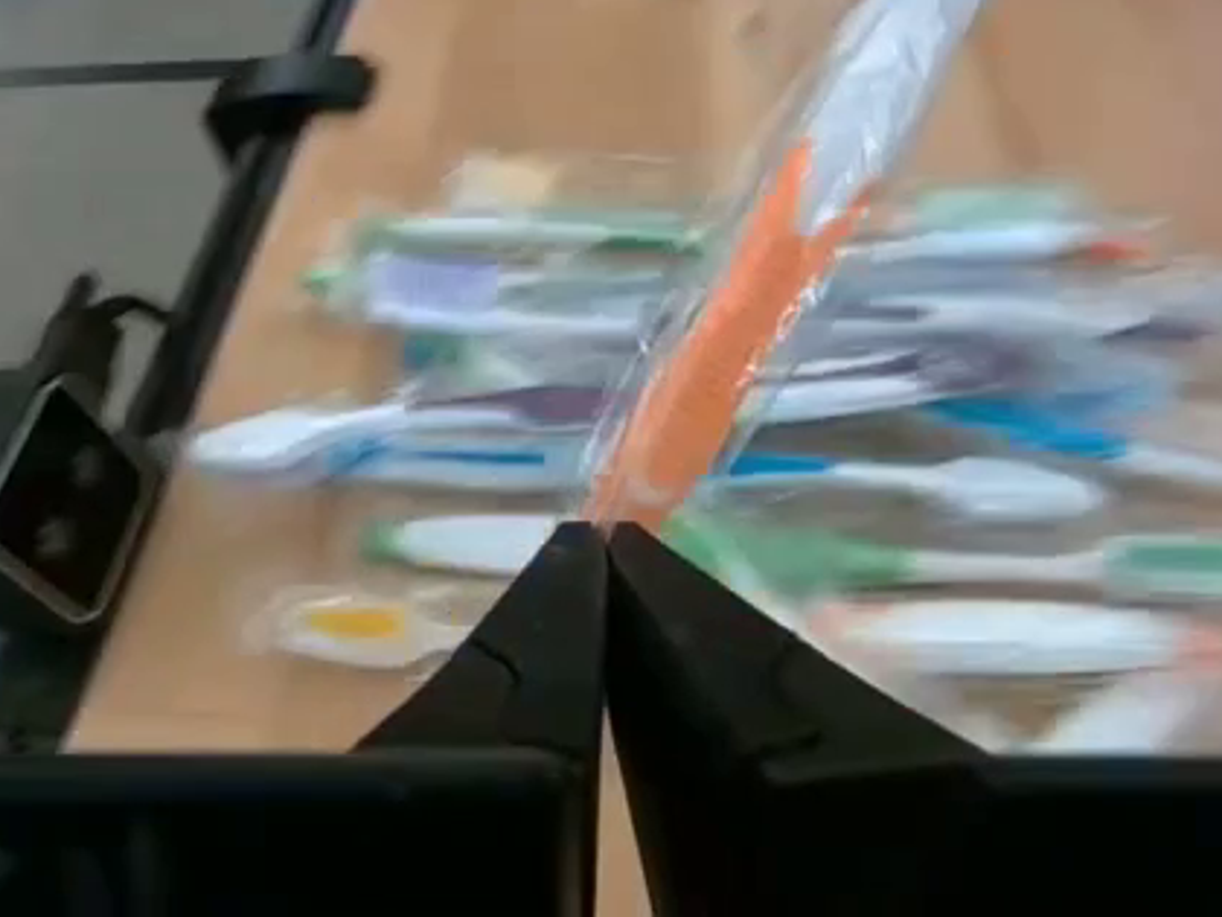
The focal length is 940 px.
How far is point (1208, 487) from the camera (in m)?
0.199
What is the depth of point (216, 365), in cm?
26.3
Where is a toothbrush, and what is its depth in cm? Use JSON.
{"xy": [952, 638], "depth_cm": 17.8}
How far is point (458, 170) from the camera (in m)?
0.301
